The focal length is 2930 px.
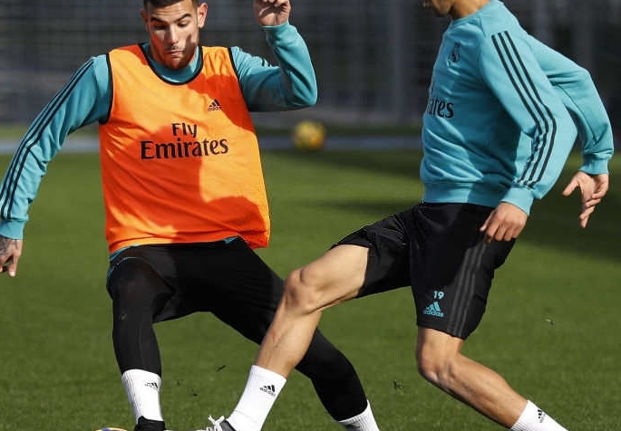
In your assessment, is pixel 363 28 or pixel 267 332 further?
pixel 363 28

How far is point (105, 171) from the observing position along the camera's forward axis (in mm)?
10828

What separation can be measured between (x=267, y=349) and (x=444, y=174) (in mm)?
834

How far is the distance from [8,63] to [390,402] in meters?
36.3

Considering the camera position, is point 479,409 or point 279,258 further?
point 279,258

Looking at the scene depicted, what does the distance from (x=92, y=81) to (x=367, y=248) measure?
1.32 m

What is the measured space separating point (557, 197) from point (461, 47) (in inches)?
795

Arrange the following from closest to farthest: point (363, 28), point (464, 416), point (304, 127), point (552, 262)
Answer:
point (464, 416), point (552, 262), point (304, 127), point (363, 28)

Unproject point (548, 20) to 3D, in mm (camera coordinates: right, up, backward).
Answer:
(3700, 3044, -45550)

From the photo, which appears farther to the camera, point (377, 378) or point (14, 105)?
point (14, 105)

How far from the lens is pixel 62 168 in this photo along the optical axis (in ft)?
115

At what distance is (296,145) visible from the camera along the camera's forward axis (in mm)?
39583

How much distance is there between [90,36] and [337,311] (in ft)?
103

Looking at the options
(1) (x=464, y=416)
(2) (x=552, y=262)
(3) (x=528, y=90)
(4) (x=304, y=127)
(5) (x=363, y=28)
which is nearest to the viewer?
(3) (x=528, y=90)

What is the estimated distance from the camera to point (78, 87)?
10.5 m

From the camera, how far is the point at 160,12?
10344 mm

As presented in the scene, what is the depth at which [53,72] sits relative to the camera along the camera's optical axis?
4937 centimetres

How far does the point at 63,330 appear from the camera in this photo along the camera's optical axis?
54.2ft

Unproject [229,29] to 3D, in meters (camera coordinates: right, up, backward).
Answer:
(-1.35, 3.12, -49.03)

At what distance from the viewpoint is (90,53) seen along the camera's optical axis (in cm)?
5002

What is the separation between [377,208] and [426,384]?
13.0 m

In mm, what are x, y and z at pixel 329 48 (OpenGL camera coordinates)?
(313, 2753, -48155)

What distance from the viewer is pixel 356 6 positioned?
1891 inches
